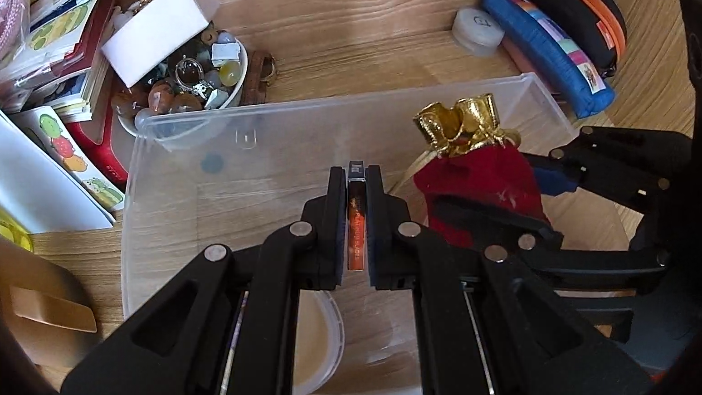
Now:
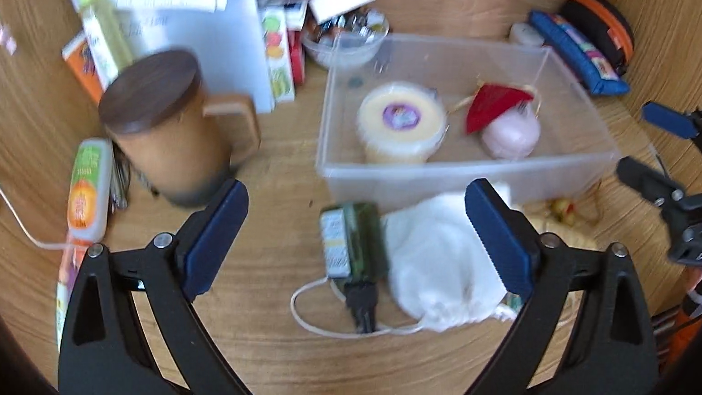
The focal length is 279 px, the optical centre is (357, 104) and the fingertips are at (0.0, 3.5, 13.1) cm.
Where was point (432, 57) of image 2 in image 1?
[332, 114]
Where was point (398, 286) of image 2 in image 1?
out of view
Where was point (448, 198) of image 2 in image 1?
out of view
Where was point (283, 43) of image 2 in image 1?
[77, 151]
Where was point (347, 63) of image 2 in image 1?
[184, 145]
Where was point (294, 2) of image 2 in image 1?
[73, 77]
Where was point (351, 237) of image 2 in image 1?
out of view
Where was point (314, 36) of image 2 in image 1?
[130, 109]
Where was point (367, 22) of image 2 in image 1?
[211, 61]
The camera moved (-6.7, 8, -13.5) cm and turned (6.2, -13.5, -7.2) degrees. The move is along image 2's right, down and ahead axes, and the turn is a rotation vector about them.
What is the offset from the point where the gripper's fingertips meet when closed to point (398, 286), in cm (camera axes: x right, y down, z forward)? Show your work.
In image 1: out of view, so can't triangulate
Depth by eye ≈ 14.8 cm
Right of the camera ≈ 2.6 cm
Down from the camera ≈ 11.5 cm
Offset = (right, down, depth) - fingertips = (2.6, 11.5, 14.8) - (0.0, 3.5, 13.1) = (2.6, 8.0, 1.7) cm
Between the fingers? no
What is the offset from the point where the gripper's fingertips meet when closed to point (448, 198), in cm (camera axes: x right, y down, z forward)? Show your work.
In image 1: out of view, so can't triangulate
Depth by eye ≈ 18.3 cm
Right of the camera ≈ 6.5 cm
Down from the camera ≈ 6.7 cm
Offset = (right, down, depth) - fingertips = (6.5, 6.7, 18.3) - (0.0, 3.5, 13.1) = (6.5, 3.2, 5.2) cm
Between the fingers? no
